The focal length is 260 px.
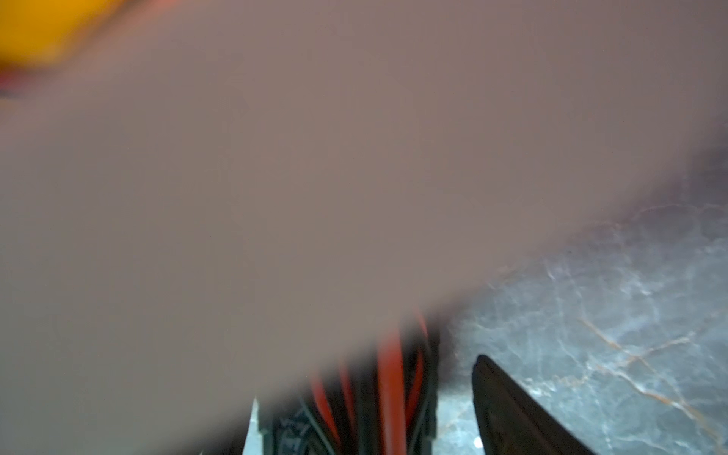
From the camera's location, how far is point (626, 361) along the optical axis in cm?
11.3

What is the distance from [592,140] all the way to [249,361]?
0.560 ft

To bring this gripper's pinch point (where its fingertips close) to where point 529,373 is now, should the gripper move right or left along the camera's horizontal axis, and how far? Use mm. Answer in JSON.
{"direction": "right", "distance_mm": 76}

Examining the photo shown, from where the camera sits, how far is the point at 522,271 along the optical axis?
0.112 metres

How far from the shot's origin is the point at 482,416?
87 mm

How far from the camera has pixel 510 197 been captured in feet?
0.359

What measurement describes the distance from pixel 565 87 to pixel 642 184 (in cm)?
5.1

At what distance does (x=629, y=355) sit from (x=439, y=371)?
0.084 meters

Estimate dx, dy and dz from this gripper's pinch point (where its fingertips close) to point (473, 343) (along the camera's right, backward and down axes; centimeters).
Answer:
(5.0, -1.9, 0.0)

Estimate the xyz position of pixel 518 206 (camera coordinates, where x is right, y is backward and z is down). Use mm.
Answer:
(68, -110, -7)

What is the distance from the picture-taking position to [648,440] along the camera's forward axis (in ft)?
0.379

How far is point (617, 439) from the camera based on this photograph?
0.379 feet

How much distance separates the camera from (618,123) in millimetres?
106

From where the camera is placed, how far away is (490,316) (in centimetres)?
11.3

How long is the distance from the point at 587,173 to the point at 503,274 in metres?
0.053

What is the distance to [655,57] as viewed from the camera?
0.104m

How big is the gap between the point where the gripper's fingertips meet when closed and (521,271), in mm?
78

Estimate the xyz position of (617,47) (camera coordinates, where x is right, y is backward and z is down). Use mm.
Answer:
(106, -104, -67)

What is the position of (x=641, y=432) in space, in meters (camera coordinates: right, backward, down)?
(0.127, -0.115, 0.088)

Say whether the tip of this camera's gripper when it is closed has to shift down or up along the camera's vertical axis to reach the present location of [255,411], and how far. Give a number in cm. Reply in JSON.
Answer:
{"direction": "down", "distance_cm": 2.4}

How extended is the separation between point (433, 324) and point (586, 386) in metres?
0.073
